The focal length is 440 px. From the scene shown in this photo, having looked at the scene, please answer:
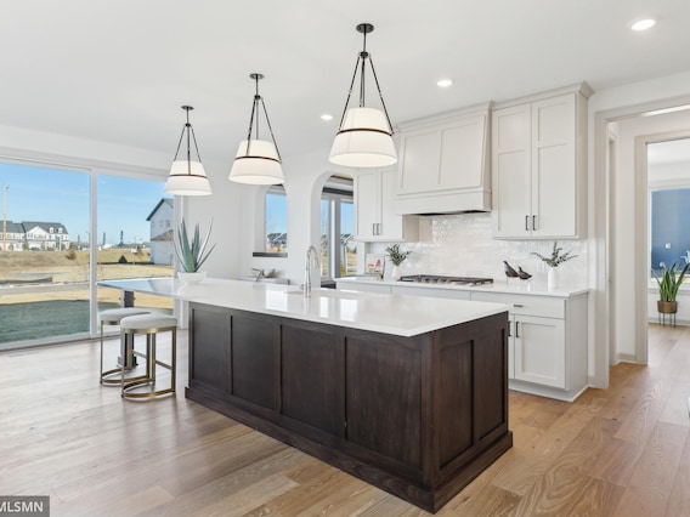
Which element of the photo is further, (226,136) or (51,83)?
(226,136)

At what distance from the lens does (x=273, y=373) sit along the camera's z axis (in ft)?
9.30

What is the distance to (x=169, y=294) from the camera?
3.33 meters

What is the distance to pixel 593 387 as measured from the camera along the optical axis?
3.83m

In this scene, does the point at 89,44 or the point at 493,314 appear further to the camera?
the point at 89,44

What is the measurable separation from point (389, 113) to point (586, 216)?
2.13 m

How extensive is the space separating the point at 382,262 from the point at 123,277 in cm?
358

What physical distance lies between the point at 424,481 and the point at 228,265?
5.65m

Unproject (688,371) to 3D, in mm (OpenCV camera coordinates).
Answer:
(3377, 1117, 4232)

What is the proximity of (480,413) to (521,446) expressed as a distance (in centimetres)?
51

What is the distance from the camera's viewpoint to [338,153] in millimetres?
2528

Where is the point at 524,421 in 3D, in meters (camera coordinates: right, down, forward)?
(1.27, 1.16, 3.09)

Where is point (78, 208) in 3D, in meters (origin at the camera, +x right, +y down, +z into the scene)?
(-3.40, -0.64, 5.77)

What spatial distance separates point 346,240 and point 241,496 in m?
6.42

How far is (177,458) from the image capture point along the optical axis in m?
2.60

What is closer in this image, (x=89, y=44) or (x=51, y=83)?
(x=89, y=44)

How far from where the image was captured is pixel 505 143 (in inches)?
161

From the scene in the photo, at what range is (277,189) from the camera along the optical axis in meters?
7.71

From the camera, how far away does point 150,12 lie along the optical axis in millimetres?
2652

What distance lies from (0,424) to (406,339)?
2.92m

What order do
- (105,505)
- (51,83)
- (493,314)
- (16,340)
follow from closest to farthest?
(105,505) → (493,314) → (51,83) → (16,340)

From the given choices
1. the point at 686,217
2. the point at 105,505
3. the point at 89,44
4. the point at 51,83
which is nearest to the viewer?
the point at 105,505

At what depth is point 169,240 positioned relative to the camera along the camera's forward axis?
260 inches
